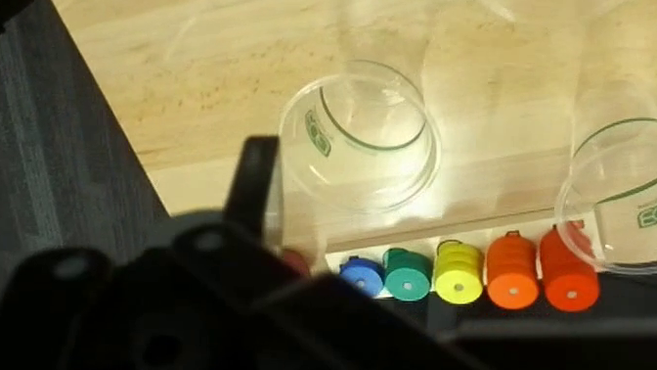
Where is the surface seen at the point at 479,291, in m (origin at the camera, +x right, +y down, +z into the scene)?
(0.120, 0.084, 0.569)

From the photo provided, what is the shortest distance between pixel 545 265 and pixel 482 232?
0.055m

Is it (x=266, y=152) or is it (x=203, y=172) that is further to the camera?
(x=203, y=172)

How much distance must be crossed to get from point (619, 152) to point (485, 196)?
0.334ft

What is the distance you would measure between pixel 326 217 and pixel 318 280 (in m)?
0.488

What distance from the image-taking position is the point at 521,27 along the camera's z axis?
1.500 feet

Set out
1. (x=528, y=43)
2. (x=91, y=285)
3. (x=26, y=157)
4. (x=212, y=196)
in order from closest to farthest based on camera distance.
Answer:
(x=91, y=285), (x=528, y=43), (x=212, y=196), (x=26, y=157)

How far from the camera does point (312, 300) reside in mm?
93

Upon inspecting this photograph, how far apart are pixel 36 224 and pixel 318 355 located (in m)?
2.011

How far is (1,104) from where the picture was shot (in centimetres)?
173.2

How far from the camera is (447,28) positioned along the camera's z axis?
1.536 ft

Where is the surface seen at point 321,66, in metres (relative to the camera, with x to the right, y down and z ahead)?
(-0.005, -0.084, 0.505)

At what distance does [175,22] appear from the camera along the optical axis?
20.09 inches

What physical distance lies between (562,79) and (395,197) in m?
0.156

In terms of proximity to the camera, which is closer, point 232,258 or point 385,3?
point 232,258

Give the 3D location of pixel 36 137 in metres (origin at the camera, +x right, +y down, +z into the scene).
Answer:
(-0.702, -0.117, 1.768)

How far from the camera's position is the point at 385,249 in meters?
0.595

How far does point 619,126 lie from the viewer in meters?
0.484

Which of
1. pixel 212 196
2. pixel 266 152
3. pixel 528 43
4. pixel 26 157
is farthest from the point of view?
pixel 26 157

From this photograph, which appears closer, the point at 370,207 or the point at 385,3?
the point at 385,3

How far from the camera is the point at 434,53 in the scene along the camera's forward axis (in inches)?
18.91

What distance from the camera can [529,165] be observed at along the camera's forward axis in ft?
1.691

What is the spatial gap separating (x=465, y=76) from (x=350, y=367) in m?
0.425
